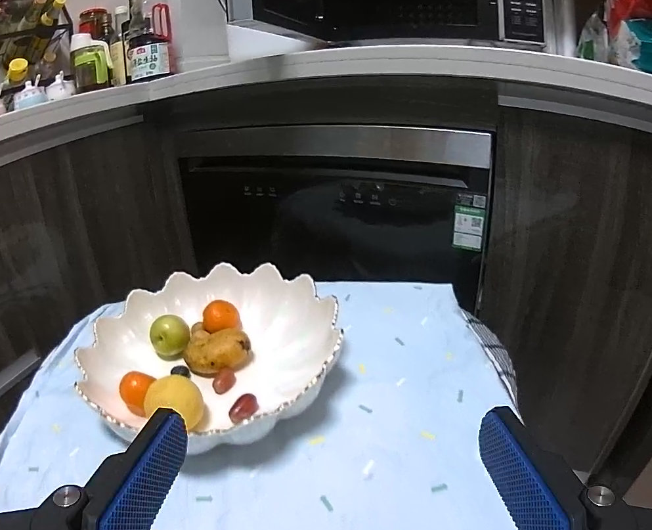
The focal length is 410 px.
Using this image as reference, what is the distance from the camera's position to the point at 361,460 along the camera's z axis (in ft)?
1.029

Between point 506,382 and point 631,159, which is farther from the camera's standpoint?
point 631,159

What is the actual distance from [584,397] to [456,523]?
485mm

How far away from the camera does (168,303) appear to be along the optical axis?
1.588ft

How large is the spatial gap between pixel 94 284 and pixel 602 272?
85.3cm

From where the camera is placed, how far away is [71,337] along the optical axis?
478mm

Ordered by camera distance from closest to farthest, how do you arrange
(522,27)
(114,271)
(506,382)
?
(506,382)
(522,27)
(114,271)

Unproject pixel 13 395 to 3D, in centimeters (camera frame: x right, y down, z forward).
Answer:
(-54.0, 20.9, 51.6)

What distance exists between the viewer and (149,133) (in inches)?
28.97

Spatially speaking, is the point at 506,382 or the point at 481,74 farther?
the point at 481,74

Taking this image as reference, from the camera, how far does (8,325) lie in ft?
1.673

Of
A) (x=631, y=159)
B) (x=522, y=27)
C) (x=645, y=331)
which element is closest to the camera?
(x=631, y=159)

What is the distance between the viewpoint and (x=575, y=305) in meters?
0.526

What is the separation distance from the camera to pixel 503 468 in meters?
0.090

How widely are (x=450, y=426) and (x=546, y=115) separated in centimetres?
40.3

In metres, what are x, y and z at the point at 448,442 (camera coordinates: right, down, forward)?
(0.107, 0.154, 0.319)

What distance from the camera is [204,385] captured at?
1.319 ft

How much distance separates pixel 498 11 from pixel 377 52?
0.298 m

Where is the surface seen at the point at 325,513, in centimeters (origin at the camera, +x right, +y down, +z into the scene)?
(-0.1, 18.9, 26.8)

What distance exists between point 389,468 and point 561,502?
26.8 centimetres

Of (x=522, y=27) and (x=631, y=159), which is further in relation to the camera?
(x=522, y=27)

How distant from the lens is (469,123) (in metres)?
0.502

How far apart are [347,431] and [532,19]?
69.7 centimetres
